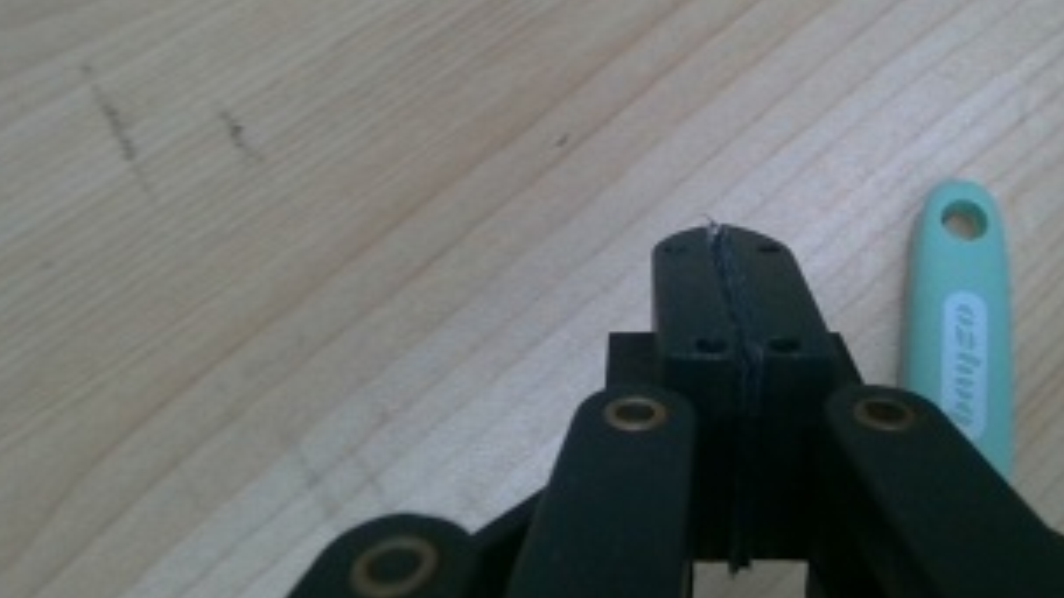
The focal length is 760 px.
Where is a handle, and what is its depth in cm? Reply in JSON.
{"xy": [960, 323], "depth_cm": 13.0}
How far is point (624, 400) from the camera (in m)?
0.074
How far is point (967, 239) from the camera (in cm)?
14.0
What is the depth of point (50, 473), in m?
0.140
